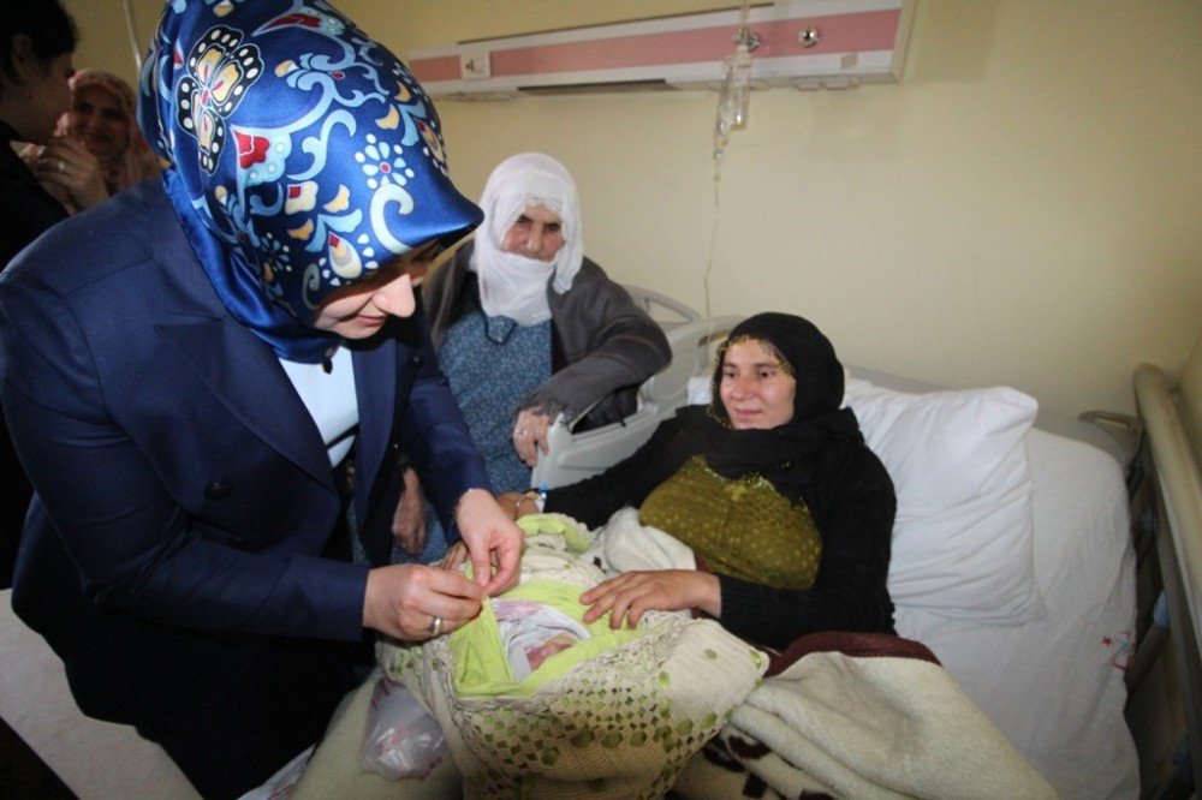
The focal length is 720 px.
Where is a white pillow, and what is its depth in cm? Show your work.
Position in the image: (957, 499)
Edge pixels: (928, 393), (993, 621)
Size in the image = √((993 - 928)² + (621 - 393)²) = 237 px
Actual size ≈ 42.4 cm
Depth = focal length × actual size / size in the image = 720 × 42.4 / 237 = 128.8 cm
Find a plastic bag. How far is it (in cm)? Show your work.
Position in the image: (400, 735)
Edge pixels: (380, 679), (417, 777)
Size in the image = √((417 - 380)² + (777 - 679)²) = 105 px
Actual size ≈ 14.5 cm
Depth = focal length × actual size / size in the image = 720 × 14.5 / 105 = 99.4 cm
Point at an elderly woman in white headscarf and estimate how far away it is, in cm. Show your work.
Position in the image: (531, 326)
Edge pixels: (434, 556), (549, 156)
Size in the image = √((549 - 434)² + (556 - 156)²) = 416 px
Actual size ≈ 99.6 cm
Depth = focal length × actual size / size in the image = 720 × 99.6 / 416 = 172.4 cm
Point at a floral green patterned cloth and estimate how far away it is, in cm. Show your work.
Position in the image: (581, 698)
Edge pixels: (393, 676), (757, 684)
Size in the image = √((757 - 393)² + (684 - 676)²) = 364 px
Actual size ≈ 45.0 cm
Depth = focal length × actual size / size in the image = 720 × 45.0 / 364 = 89.0 cm
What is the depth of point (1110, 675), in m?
1.18
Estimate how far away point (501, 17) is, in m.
2.14
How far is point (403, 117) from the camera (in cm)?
72.6
